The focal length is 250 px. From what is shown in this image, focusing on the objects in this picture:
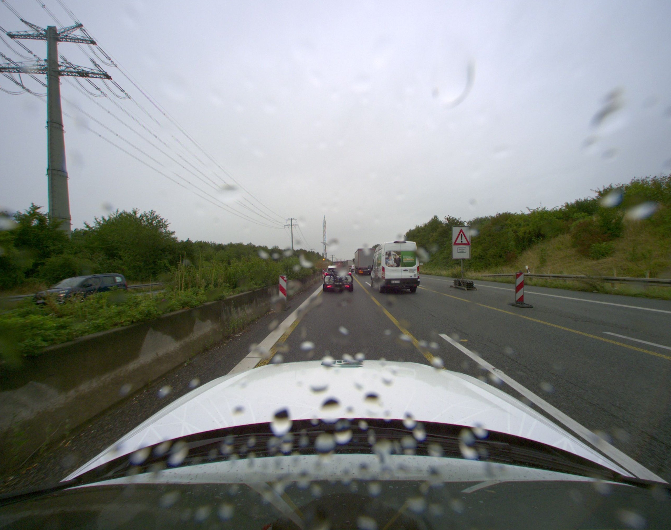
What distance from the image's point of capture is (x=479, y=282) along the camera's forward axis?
1953 cm

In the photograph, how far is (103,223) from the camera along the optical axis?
34.9 m

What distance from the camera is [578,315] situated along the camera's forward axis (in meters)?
7.07

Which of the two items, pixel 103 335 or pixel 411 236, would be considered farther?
pixel 411 236

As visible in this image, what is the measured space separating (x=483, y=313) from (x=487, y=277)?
56.7 ft

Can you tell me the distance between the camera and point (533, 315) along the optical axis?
7257 millimetres

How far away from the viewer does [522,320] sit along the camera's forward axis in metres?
6.66

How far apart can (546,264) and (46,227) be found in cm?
4907

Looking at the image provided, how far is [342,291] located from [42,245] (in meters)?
32.8

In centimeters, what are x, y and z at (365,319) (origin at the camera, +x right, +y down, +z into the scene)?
(83, 151, 711)

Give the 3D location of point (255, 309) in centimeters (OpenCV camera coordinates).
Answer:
(-234, 130, 757)

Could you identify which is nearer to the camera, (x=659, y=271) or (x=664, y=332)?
(x=664, y=332)

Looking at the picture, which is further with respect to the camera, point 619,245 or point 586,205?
point 586,205

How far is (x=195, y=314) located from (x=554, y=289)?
17.5 metres

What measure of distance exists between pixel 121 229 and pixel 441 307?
121ft

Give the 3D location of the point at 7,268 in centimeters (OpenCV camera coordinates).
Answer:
(-2334, 24, 1846)

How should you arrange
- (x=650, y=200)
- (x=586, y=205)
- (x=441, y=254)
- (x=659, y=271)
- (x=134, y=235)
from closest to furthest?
(x=659, y=271) < (x=650, y=200) < (x=586, y=205) < (x=134, y=235) < (x=441, y=254)

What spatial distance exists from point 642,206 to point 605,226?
32.0ft

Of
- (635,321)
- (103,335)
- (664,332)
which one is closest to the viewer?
(103,335)

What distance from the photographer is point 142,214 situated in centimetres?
3177

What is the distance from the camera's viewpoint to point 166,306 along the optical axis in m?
4.15

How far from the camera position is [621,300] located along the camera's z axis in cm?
961

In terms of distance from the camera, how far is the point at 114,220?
34.1m
